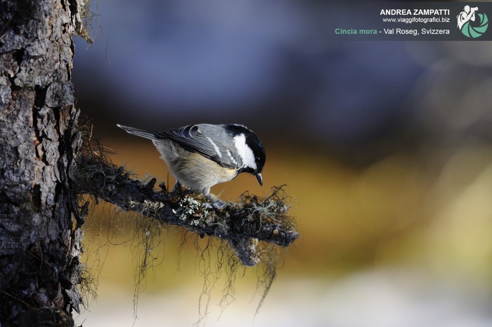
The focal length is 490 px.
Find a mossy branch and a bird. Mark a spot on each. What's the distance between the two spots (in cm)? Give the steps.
Mossy branch: pixel (192, 207), depth: about 29.7 cm
Bird: pixel (207, 153), depth: about 34.4 cm
Difference across the image: about 3.4 cm
Depth difference = 34.4 - 29.7 = 4.7 cm
Total distance = sqrt(difference across the image^2 + depth difference^2) = sqrt(3.4^2 + 4.7^2) = 5.8 cm
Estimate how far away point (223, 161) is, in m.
0.35
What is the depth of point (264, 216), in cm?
29.5
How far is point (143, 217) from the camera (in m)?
0.31
